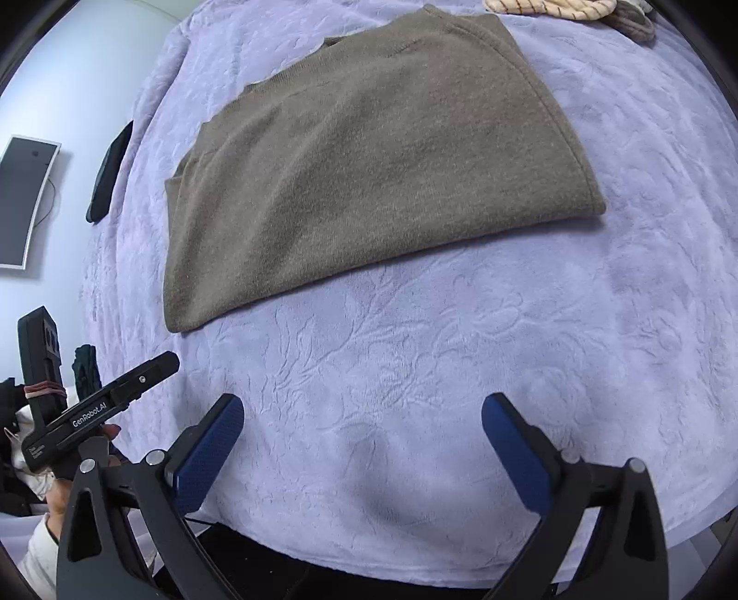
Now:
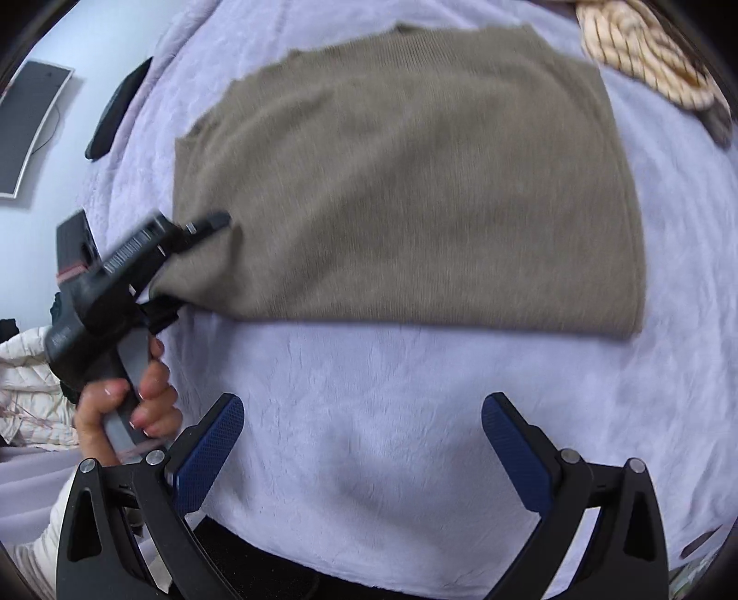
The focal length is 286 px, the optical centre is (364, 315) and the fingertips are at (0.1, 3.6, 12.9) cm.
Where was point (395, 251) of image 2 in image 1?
[346, 204]
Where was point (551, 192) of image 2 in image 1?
[468, 116]
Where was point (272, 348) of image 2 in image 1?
[263, 326]
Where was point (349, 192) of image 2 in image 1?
[300, 172]
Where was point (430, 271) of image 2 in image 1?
[378, 210]
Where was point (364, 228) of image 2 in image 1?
[318, 195]
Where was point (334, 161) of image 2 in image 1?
[288, 155]
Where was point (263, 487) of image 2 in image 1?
[270, 471]
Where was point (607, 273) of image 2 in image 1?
[542, 161]
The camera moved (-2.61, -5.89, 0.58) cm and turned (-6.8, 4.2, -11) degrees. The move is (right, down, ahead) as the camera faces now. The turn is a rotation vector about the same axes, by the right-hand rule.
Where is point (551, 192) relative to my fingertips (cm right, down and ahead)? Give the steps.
Same point in image 1: (468, 116)
Lens distortion: too large to triangulate
Estimated depth ~ 12.6 cm
Right of the camera ~ 10.7 cm
Down from the camera ~ -7.1 cm
From the fingertips = (right, down, depth) - fingertips = (10.7, -7.1, 12.6) - (0.1, 3.6, 12.9) = (10.6, -10.7, -0.3) cm
Would the fingertips close on that exact spot? no
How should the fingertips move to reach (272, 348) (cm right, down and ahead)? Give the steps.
Same point in image 1: (263, 326)
Lens distortion: small
Corrected for the turn = (263, 326) rotated by (6.8, -4.2, 11) degrees = (241, 270)
Disparity in y = 270 - 348 = -78 px
Pixels from centre = 270 - 315 = -45 px
Depth = (focal length * move down - pixels from centre * move ahead) / disparity = (286 * (-5.89) - (-45) * 0.58) / (-78) = (-1684.54 - (-26.1)) / (-78) = -1658.44 / (-78) = 21.3 cm
Right of the camera ~ -7.1 cm
Down from the camera ~ 2.5 cm
From the fingertips = (right, down, depth) - fingertips = (-7.1, 2.5, 21.3) - (0.1, 3.6, 12.9) = (-7.2, -1.1, 8.4) cm
Would the fingertips close on that exact spot? no
